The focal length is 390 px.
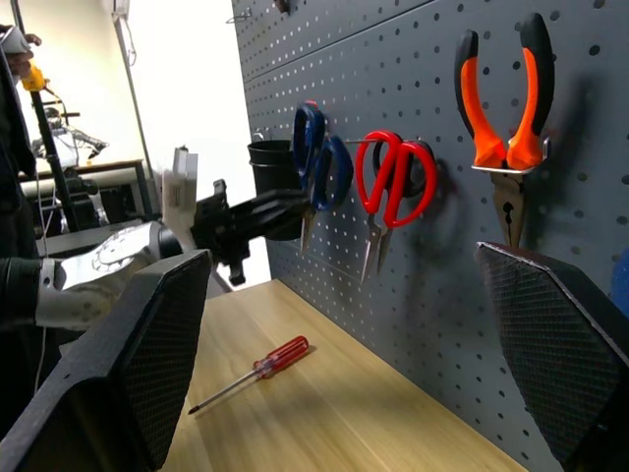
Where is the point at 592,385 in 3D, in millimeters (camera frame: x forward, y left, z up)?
(63, -47, -25)

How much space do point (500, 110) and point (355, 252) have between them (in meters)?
0.270

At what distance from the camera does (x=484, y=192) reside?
297 mm

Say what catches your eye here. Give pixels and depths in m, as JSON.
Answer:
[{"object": "screwdriver", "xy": [252, 374], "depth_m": 0.513}]

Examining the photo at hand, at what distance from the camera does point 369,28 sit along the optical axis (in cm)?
37.3

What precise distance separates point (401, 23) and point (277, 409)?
42.3 cm

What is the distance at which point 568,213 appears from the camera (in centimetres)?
24.6

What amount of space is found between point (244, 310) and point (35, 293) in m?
0.391

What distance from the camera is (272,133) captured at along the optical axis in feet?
2.123

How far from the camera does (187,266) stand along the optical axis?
0.086 meters

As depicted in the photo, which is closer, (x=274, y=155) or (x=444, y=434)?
(x=444, y=434)

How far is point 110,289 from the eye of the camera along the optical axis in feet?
1.162

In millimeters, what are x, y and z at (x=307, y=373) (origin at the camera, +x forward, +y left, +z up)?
(511, 1, -182)

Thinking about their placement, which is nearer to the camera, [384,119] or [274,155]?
[384,119]

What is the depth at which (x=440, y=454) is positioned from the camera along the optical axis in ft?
1.178

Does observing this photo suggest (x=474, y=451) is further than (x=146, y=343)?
Yes

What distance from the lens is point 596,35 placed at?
0.692ft

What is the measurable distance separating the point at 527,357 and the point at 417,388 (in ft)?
1.332
